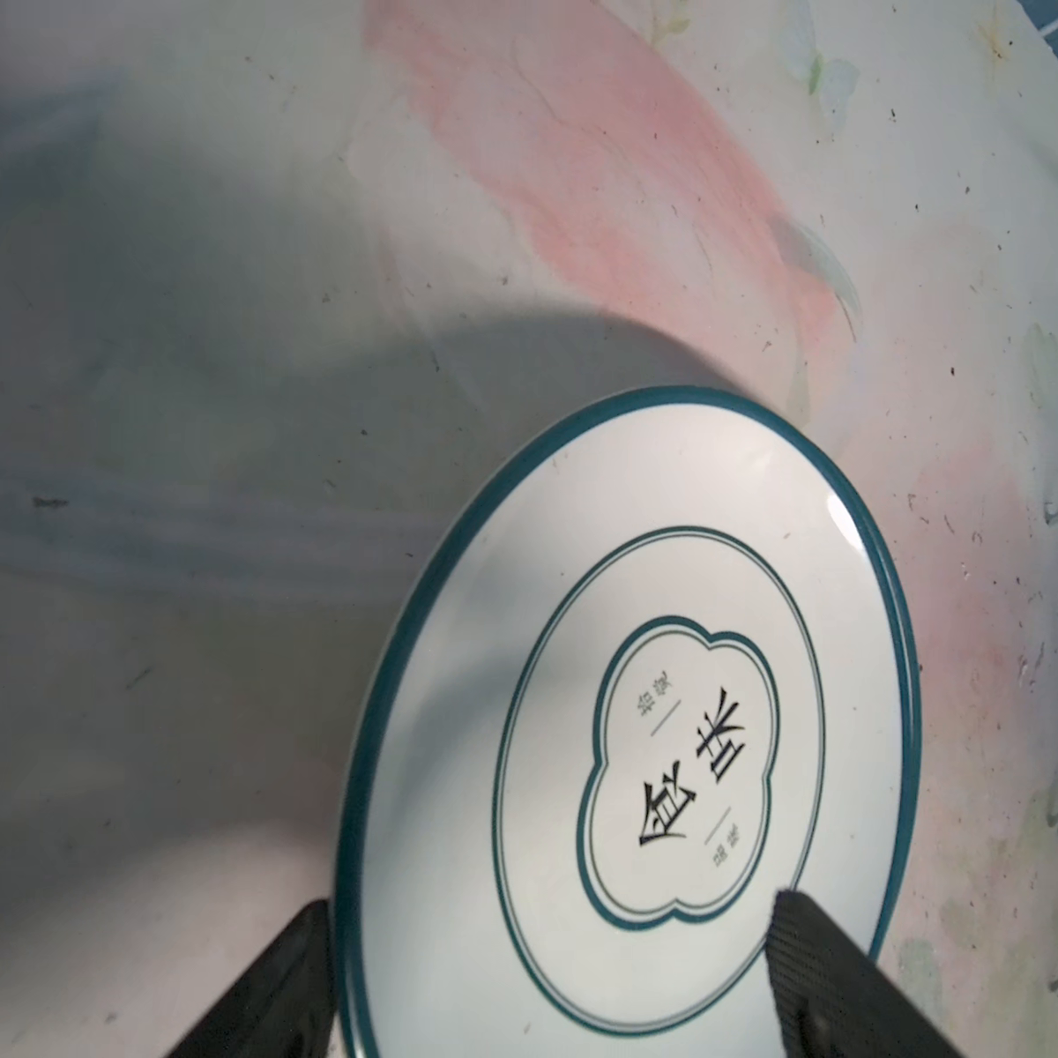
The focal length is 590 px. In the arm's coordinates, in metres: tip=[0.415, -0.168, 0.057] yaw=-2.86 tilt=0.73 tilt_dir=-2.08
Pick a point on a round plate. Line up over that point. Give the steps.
Round plate: at (637, 751)
Where the gripper would land: (452, 842)
Offset right in the picture ≈ 0.053 m
Offset up in the picture ≈ 0.010 m
Picture right, in the arm's axes = (cos(yaw), sin(yaw)) = (cos(-2.86), sin(-2.86)) = (-0.961, -0.278)
Picture up, in the arm's axes = (-sin(yaw), cos(yaw)) = (0.278, -0.961)
Move = offset right * picture right + offset up * picture up = 0.053 * (-0.961, -0.278) + 0.010 * (0.278, -0.961) = (-0.048, -0.024) m
New position = tip + move = (0.415, -0.168) + (-0.048, -0.024) = (0.367, -0.192) m
Length of the move = sqrt((-0.048)^2 + (-0.024)^2) = 0.054 m
Lined up before moving (within 0.02 m)? 0.054 >= 0.02, so no
